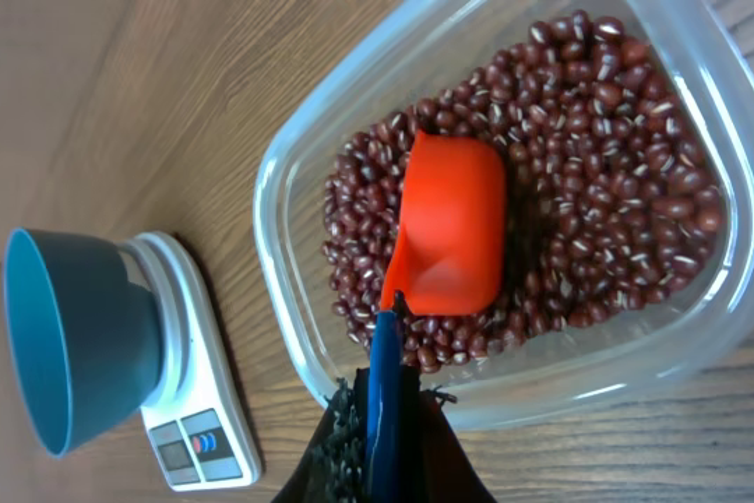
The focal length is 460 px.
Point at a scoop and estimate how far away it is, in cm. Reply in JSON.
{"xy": [446, 267], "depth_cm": 13.7}
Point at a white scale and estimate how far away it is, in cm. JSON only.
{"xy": [194, 418], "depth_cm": 35.7}
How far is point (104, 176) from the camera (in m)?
0.494
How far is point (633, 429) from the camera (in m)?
0.169
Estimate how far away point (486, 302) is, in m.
0.145
